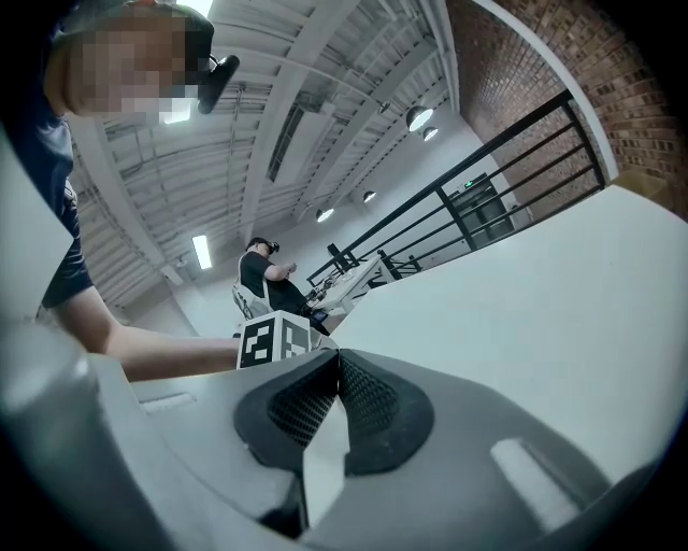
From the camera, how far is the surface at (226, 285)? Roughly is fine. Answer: ~3.3 meters
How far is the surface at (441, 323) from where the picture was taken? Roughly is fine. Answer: ~0.3 meters
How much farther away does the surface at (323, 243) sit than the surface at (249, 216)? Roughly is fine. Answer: ~2.1 meters
